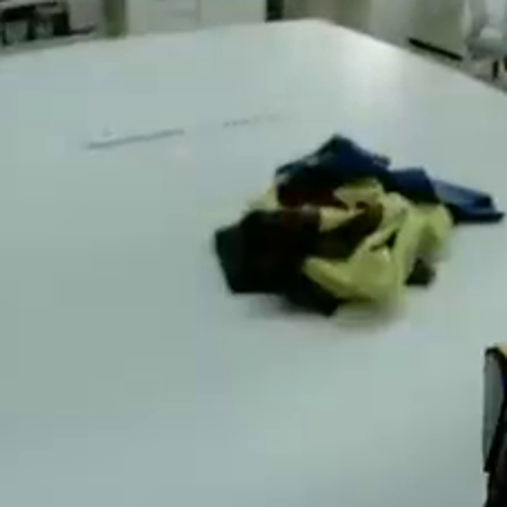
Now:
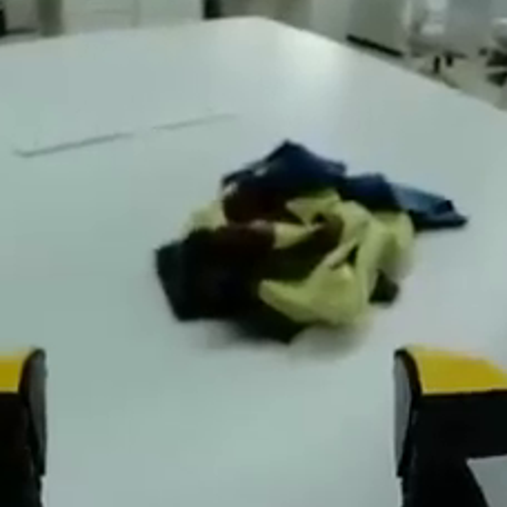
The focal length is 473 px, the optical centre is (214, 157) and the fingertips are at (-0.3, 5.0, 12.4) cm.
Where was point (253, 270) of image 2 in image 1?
[301, 250]
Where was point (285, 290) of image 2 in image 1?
[328, 267]
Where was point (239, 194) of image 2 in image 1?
[291, 182]
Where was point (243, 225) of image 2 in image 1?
[293, 210]
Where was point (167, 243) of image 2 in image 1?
[225, 226]
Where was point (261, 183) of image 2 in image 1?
[311, 173]
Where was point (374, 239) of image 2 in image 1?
[412, 226]
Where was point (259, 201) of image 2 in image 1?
[308, 188]
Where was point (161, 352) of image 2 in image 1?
[213, 325]
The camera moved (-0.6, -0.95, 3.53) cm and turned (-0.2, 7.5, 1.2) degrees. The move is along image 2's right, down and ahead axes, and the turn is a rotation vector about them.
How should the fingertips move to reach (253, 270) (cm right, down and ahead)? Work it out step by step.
Match in image 1: (301, 250)
Lens distortion: small
With the camera's turn undone = (301, 250) rotated by (0.2, -7.5, -1.2) degrees = (240, 246)
Shift in y = 246 − 270 = -24 px
Pixels from centre = 246 − 157 = 89 px
Depth = (focal length × move down − pixels from centre × move ahead) ÷ shift = (473 × (-0.95) − 89 × 3.53) ÷ (-24) = (-449.35 − 314.17) ÷ (-24) = -763.52 ÷ (-24) = 31.8 cm
Right of the camera = (x − centre x) × depth ÷ focal length = (253 − 214) × 31.8 ÷ 473 = 2.6 cm
Down from the camera = (y − centre y) × depth ÷ focal length = (270 − 157) × 31.8 ÷ 473 = 7.6 cm
From the fingertips = (right, down, depth) − fingertips = (2.6, 7.6, 31.8) − (-0.3, 5.0, 12.4) = (2.9, 2.6, 19.4) cm
Is that point where the fingertips would close? no
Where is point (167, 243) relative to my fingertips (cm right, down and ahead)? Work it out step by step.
Match in image 1: (225, 226)
Lens distortion: small
With the camera's turn undone = (225, 226) rotated by (0.2, -7.5, -1.2) degrees = (164, 225)
Shift in y = 225 − 243 = -18 px
Pixels from centre = 225 − 157 = 68 px
Depth = (focal length × move down − pixels from centre × move ahead) ÷ shift = (473 × (-0.95) − 68 × 3.53) ÷ (-18) = (-449.35 − 240.04) ÷ (-18) = -689.39 ÷ (-18) = 38.3 cm
Right of the camera = (x − centre x) × depth ÷ focal length = (167 − 214) × 38.3 ÷ 473 = -3.8 cm
Down from the camera = (y − centre y) × depth ÷ focal length = (243 − 157) × 38.3 ÷ 473 = 7.0 cm
From the fingertips = (right, down, depth) − fingertips = (-3.8, 7.0, 38.3) − (-0.3, 5.0, 12.4) = (-3.5, 2.0, 25.9) cm
Is that point where the fingertips would close? no
